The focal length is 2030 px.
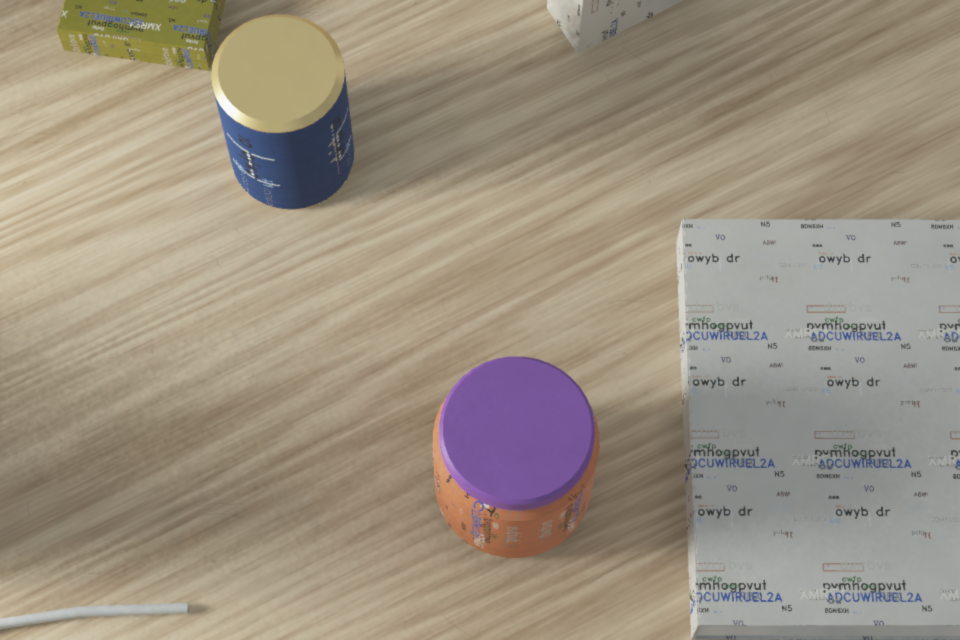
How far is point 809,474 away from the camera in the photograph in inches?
44.10

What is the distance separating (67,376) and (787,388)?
41.2 centimetres

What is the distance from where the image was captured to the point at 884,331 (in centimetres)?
115.2

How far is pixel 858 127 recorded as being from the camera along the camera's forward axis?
48.74 inches

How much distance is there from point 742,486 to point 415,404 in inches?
7.63

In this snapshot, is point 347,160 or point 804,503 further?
point 347,160

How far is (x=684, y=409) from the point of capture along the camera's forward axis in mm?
1160

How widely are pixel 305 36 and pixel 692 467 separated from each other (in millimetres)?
322

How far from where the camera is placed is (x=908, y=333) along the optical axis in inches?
45.32

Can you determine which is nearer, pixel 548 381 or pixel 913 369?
pixel 548 381

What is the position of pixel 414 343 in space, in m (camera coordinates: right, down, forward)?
(-0.038, 0.014, 1.185)

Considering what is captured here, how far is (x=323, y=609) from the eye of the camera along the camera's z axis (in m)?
1.126

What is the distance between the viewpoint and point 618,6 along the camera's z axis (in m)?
1.227

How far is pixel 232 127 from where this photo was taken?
1.134 metres

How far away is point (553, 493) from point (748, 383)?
0.508 ft

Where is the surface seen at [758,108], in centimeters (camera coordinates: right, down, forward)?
(17.0, -12.9, 124.2)
